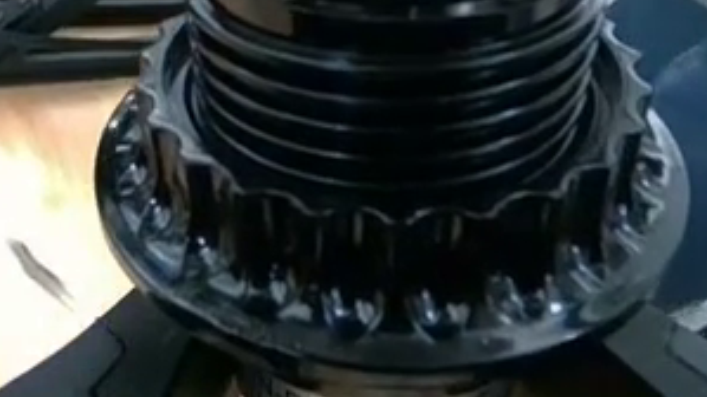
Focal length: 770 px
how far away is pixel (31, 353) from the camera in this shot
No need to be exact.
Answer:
367 millimeters.
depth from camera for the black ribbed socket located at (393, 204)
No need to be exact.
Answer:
67 millimeters.
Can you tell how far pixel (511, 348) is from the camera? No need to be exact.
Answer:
67 millimeters.
